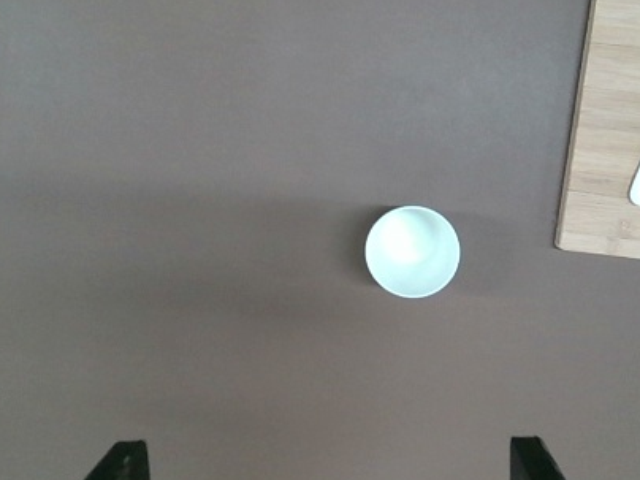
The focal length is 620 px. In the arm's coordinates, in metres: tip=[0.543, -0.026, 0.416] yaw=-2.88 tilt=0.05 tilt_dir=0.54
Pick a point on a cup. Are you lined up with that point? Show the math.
Cup: at (414, 249)
Where the gripper would land: (371, 242)
Offset right in the image ≈ 0.038 m
Offset up in the image ≈ -0.016 m
Image right, in the arm's axes = (cos(yaw), sin(yaw)) = (cos(-2.88), sin(-2.88)) = (-0.966, -0.259)
Image up, in the arm's axes = (-sin(yaw), cos(yaw)) = (0.259, -0.966)
Move = offset right * image right + offset up * image up = 0.038 * (-0.966, -0.259) + (-0.016) * (0.259, -0.966) = (-0.041, 0.006) m
Target = tip + move = (0.543, -0.026) + (-0.041, 0.006) = (0.502, -0.020) m
Length of the move = sqrt((-0.041)^2 + 0.006^2) = 0.041 m
Lined up (within 0.02 m)? 0.041 >= 0.02, so no
